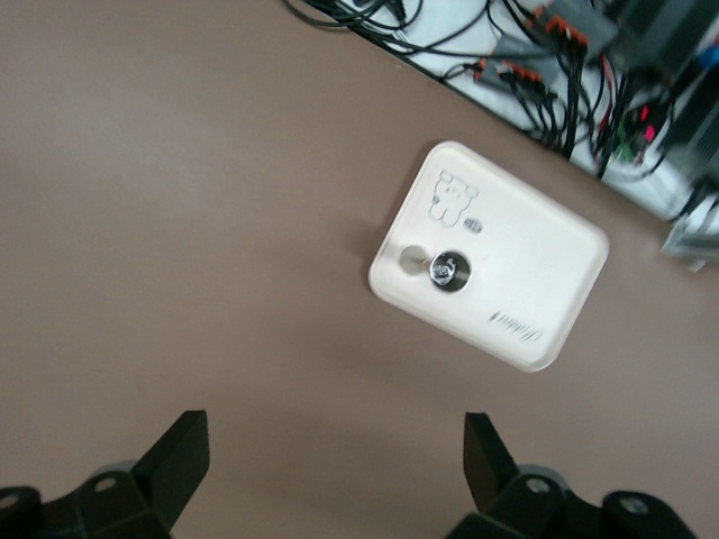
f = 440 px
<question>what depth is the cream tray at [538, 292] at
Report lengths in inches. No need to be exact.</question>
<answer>24in, roughly.</answer>
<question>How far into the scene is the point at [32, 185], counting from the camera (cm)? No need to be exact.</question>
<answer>About 47cm from the camera.</answer>
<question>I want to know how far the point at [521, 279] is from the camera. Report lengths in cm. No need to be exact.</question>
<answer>Maybe 61cm.</answer>
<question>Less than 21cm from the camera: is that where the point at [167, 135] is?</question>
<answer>no</answer>
